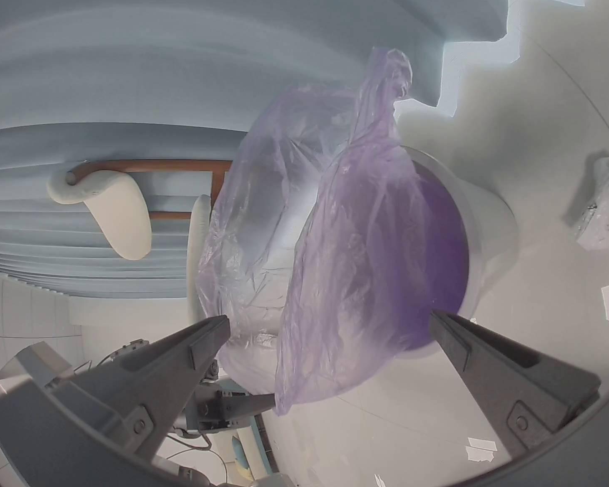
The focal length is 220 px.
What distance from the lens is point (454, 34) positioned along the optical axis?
0.21 m

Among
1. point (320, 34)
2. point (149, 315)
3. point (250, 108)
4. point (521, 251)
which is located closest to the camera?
point (320, 34)

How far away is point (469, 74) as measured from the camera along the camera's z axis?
10.08 inches

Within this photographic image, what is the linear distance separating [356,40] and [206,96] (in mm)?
264

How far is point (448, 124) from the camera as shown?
1.069ft

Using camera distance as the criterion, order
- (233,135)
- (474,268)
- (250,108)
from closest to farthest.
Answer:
(474,268)
(250,108)
(233,135)

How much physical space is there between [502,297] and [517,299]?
0.03 m

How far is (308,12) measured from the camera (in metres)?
0.18

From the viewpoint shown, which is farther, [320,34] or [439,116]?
[439,116]

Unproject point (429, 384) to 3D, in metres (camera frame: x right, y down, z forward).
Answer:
(0.279, 0.343, 0.416)

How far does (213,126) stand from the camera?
0.35 m

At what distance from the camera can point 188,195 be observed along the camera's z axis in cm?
64.7

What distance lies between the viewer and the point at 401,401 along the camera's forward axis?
0.49 metres

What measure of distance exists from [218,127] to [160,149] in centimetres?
16.9

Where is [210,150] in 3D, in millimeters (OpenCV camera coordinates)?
(-219, -204, 449)

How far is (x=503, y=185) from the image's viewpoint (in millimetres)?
253

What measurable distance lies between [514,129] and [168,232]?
1017 millimetres

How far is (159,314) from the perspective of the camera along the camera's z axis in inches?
117.96

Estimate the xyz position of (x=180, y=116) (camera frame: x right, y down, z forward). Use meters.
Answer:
(-0.225, -0.211, 0.316)

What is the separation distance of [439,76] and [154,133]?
586 millimetres

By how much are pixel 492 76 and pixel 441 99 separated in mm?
116

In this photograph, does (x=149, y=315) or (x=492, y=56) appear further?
(x=149, y=315)

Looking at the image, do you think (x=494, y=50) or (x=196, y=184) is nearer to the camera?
(x=494, y=50)
